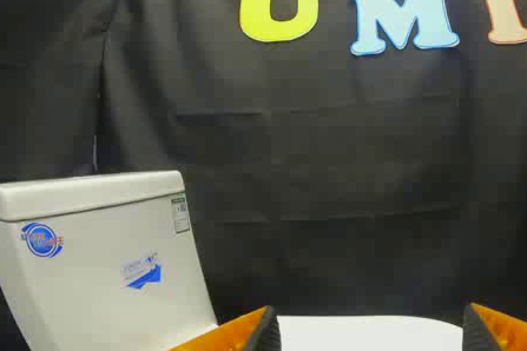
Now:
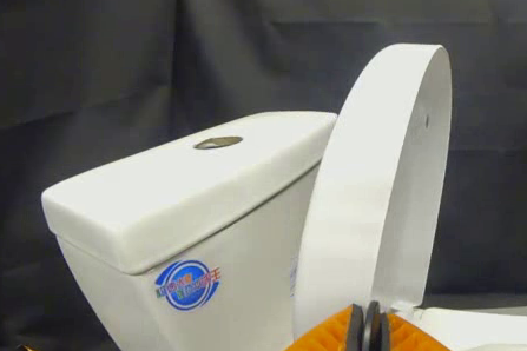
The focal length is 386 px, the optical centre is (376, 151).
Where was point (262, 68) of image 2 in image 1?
[165, 154]
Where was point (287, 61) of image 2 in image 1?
[185, 149]
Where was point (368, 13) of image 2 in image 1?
[252, 105]
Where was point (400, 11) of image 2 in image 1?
[278, 101]
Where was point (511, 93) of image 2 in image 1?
[376, 163]
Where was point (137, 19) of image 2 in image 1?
[67, 106]
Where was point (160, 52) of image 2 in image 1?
[85, 136]
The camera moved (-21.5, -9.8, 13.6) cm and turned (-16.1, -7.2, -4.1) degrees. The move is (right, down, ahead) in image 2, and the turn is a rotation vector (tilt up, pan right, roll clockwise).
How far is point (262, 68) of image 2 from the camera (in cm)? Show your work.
Same point in image 1: (165, 154)
Lens distortion: too large to triangulate
Depth by eye ≈ 104.8 cm
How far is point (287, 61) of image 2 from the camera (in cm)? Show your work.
Same point in image 1: (185, 149)
Lens distortion: too large to triangulate
Depth by eye ≈ 104.0 cm
